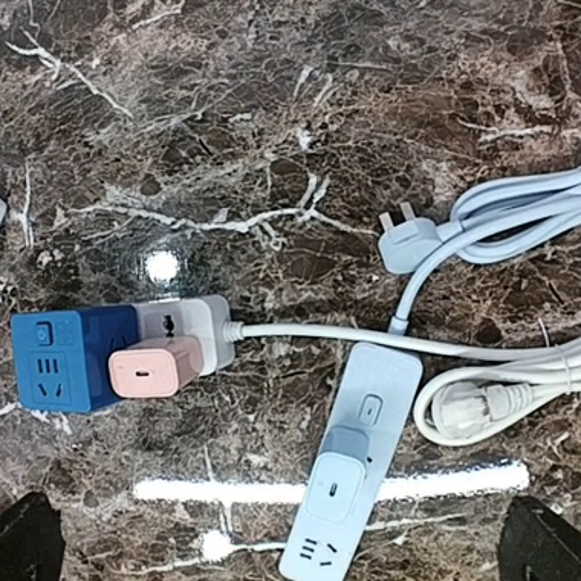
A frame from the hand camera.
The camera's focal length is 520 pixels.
Input: What horizontal direction, left or right, takes the blue cube plug located at (61, 349) to the small pink plug located at (150, 369) in this picture?
Output: right
Input: Based on the photo, is the small pink plug located at (150, 369) narrow enough to grip with fingers that open to 0.01 metres? Yes or no?
Output: no
